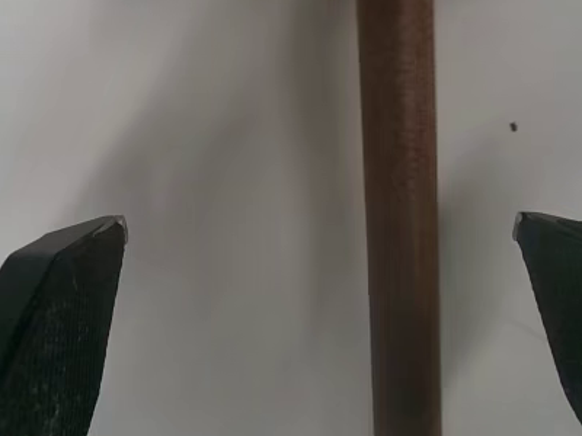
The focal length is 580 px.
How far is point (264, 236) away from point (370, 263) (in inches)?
1.62

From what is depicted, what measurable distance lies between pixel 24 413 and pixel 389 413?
0.064m

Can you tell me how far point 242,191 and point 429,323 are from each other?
0.057 m

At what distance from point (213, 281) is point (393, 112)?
6.5 cm

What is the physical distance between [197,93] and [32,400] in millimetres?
89

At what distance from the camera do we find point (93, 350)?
0.283ft

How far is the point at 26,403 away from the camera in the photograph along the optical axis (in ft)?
0.209

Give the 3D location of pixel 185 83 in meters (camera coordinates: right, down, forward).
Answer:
(-0.026, -0.033, 0.138)

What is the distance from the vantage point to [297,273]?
13.8 centimetres

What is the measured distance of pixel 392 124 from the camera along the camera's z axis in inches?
3.72

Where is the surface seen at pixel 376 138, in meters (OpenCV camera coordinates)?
(0.014, -0.013, 0.097)

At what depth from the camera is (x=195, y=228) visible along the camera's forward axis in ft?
0.457

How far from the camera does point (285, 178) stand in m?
0.138

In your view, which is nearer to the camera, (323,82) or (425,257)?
(425,257)

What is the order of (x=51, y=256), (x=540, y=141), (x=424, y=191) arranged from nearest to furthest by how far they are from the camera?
(x=51, y=256)
(x=424, y=191)
(x=540, y=141)

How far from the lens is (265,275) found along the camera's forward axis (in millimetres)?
138

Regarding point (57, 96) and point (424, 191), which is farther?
point (57, 96)

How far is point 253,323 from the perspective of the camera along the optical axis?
136mm

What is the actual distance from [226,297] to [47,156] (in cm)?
5.7

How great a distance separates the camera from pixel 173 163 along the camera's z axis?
5.50 inches

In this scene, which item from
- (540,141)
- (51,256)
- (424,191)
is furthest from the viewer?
(540,141)

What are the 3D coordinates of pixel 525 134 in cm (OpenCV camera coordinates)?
(5.4, -1.9, 13.2)
